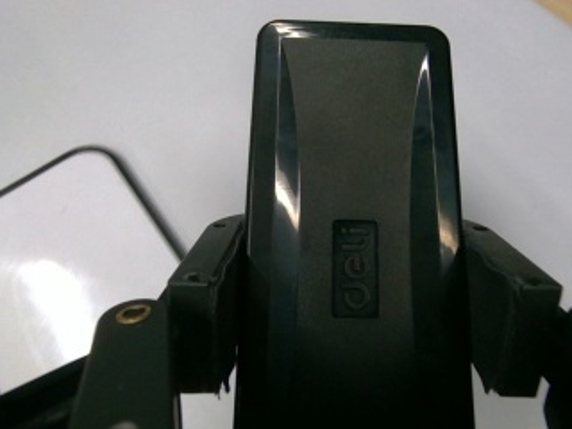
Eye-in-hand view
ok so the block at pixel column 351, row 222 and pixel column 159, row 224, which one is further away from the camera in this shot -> I'd go with pixel column 159, row 224.
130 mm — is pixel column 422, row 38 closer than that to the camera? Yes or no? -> Yes.
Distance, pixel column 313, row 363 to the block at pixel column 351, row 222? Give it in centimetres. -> Straight line: 2.7 cm.
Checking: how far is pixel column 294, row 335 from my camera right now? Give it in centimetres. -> Depth: 7.0 cm.
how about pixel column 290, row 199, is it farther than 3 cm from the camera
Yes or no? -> Yes.
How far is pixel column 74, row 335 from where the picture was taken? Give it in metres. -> 0.166 m from the camera.
